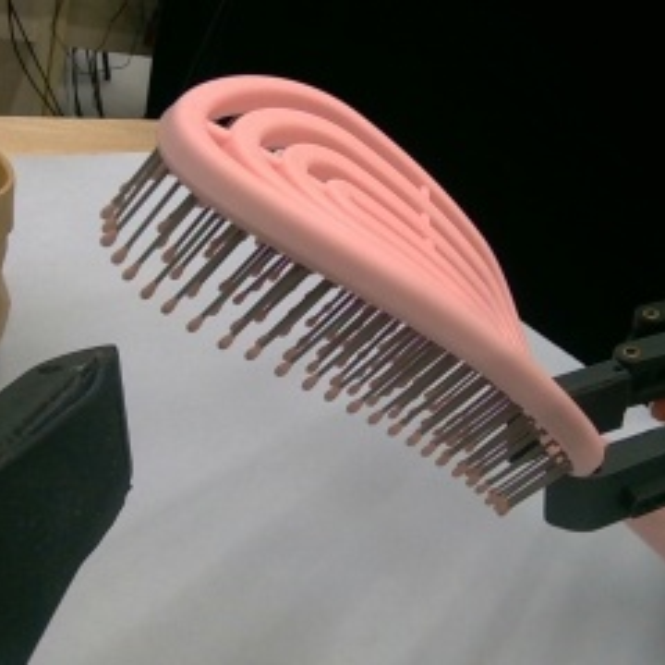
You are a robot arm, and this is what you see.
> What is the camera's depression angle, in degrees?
Approx. 32 degrees
